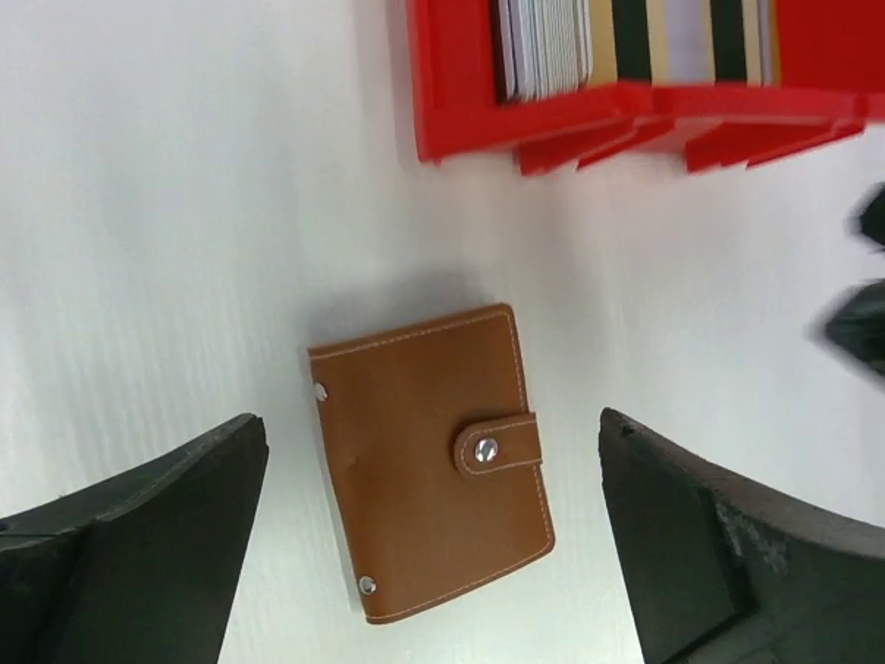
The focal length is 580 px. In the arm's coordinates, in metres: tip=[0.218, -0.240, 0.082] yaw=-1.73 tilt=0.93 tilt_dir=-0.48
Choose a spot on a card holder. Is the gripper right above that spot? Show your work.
Card holder: at (429, 426)
Going straight down, the gripper lands at: (367, 407)
Offset right in the image ~ 0.024 m
Offset up in the image ~ -0.008 m
Image right, in the arm's axes = (cos(yaw), sin(yaw)) = (cos(-1.73), sin(-1.73)) = (-0.159, -0.987)
Image up, in the arm's axes = (-sin(yaw), cos(yaw)) = (0.987, -0.159)
Move = offset right * image right + offset up * image up = 0.024 * (-0.159, -0.987) + (-0.008) * (0.987, -0.159) = (-0.012, -0.022) m
Target = tip + move = (0.218, -0.240) + (-0.012, -0.022) = (0.206, -0.262) m
Length of the move = sqrt((-0.012)**2 + (-0.022)**2) = 0.025 m
Lined up (within 0.02 m)? 0.025 >= 0.02, so no
